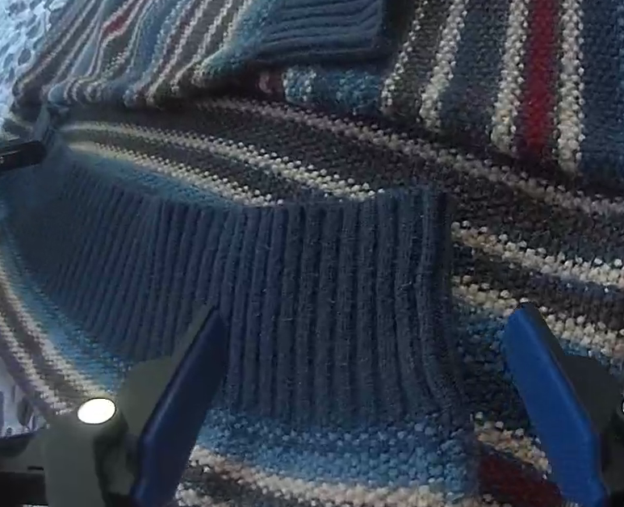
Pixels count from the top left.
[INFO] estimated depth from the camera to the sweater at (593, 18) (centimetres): 15
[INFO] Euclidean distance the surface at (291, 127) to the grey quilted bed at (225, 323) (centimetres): no grey quilted bed in this image
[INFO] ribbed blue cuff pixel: (342, 292)
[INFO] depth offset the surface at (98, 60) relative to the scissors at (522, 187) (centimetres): scissors not found
